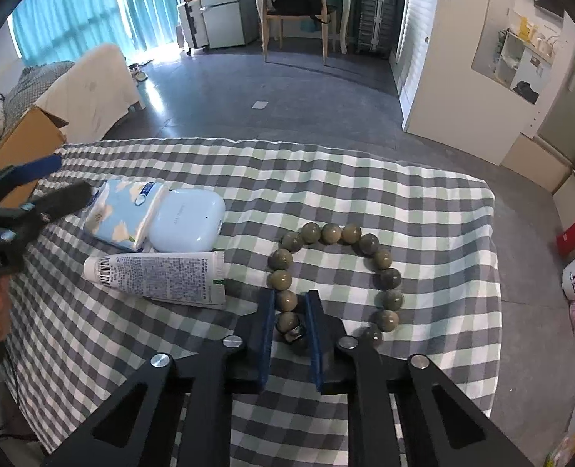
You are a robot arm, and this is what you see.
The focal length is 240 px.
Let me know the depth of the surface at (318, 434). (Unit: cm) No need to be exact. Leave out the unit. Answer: 9
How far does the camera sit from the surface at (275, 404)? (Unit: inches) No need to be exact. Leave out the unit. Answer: 4
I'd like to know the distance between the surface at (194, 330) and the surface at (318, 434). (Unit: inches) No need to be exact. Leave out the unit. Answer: 4
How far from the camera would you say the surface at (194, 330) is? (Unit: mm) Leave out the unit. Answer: 120
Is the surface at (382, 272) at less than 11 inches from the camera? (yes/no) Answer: yes
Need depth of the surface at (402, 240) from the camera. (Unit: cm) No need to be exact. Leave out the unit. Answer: 13
